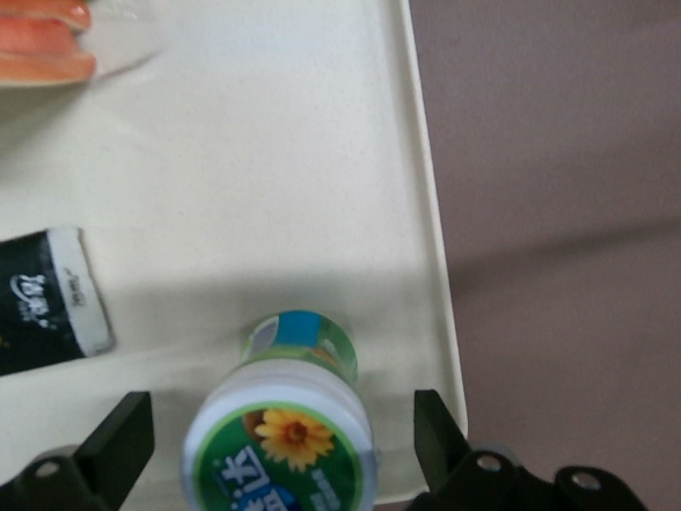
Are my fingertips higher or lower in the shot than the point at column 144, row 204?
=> lower
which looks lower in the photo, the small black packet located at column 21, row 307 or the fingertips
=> the fingertips
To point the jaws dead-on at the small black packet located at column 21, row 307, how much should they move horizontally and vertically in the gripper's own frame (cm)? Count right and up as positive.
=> [-10.5, 2.5]
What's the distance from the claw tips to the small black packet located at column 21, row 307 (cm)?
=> 11.0
